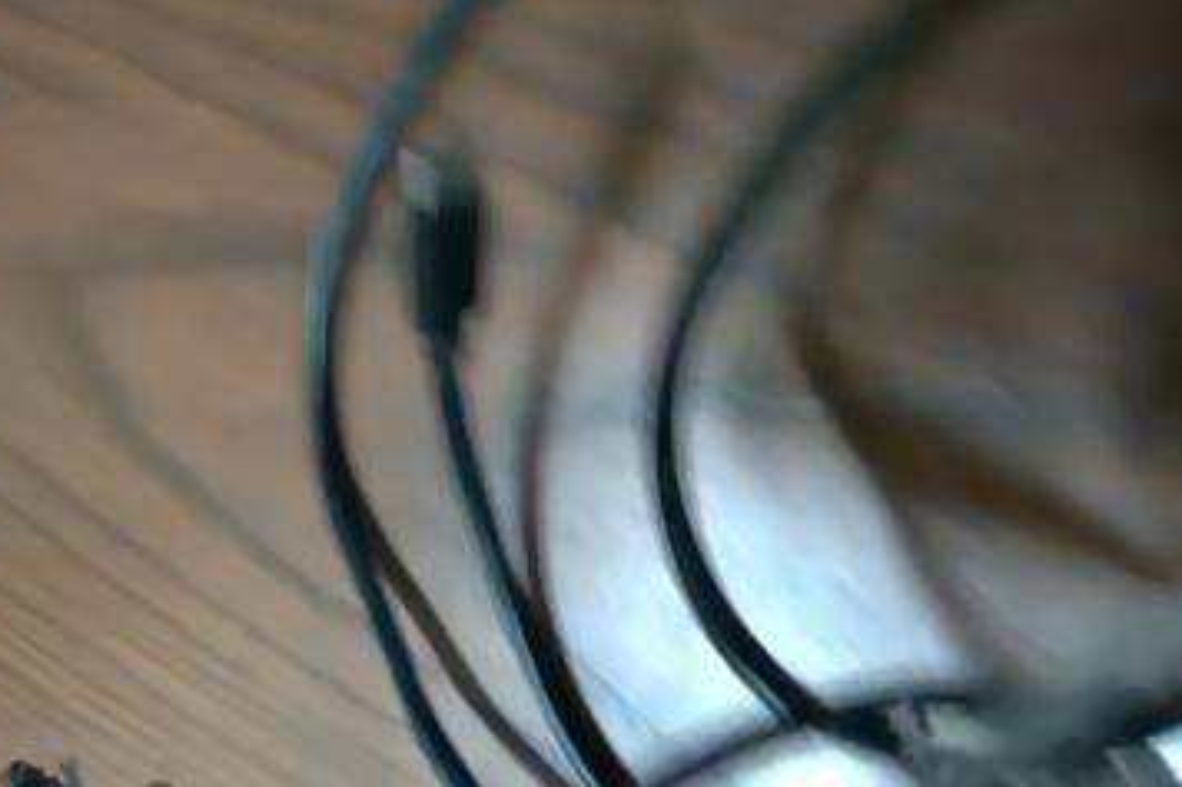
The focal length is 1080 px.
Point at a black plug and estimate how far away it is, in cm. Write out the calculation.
Pixel: (439, 187)
Endpoints: (438, 154), (456, 349)
Size in the image = √((456 − 438)² + (349 − 154)²) = 196 px
Physical size ≈ 3.0 cm
Depth = focal length × physical size / size in the image = 1080 × 3.0 / 196 = 16.5 cm
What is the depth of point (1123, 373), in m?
0.13
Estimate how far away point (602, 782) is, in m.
0.18
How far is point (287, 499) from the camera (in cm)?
19.7
